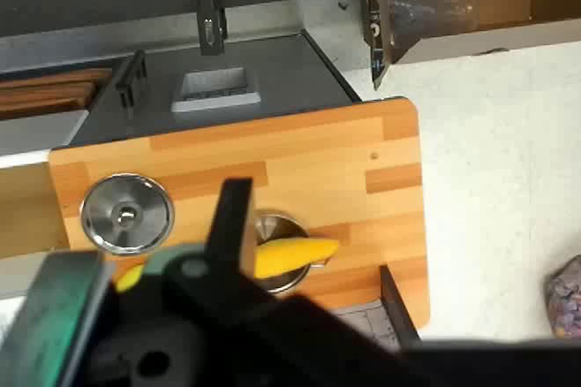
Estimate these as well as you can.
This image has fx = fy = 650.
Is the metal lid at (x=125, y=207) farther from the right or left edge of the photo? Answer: Right
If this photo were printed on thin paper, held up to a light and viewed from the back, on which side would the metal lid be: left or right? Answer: Right
